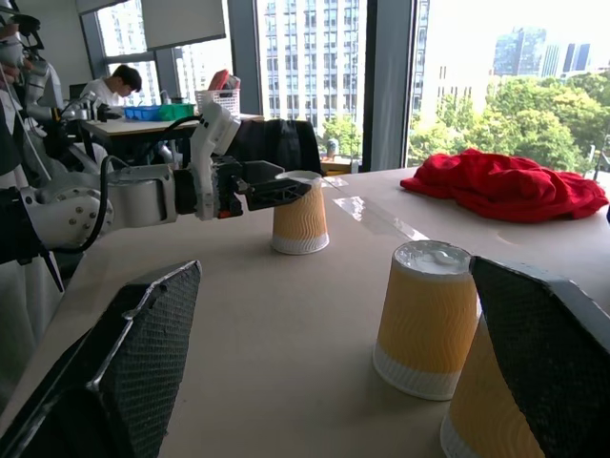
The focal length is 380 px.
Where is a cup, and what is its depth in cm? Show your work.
Location: (429, 319)
Edge pixels: (413, 395), (443, 242)
Span in the image = √((443 - 413)² + (395 - 242)²) = 156 px
Real span ≈ 10.4 cm
Distance from the camera = focal length × real span / span in the image = 380 × 10.4 / 156 = 25.3 cm
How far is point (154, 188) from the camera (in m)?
0.35
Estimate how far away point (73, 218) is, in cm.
32.2
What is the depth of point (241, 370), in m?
0.27
